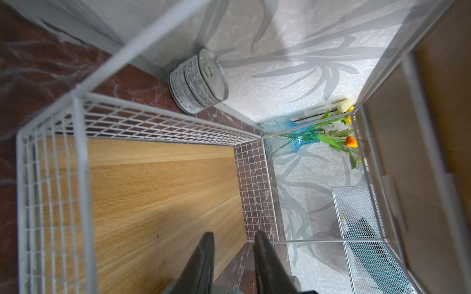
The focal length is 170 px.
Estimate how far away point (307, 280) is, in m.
0.719
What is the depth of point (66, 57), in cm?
14.3
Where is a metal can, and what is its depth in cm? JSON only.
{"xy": [198, 87], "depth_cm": 23.1}
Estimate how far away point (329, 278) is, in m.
0.682
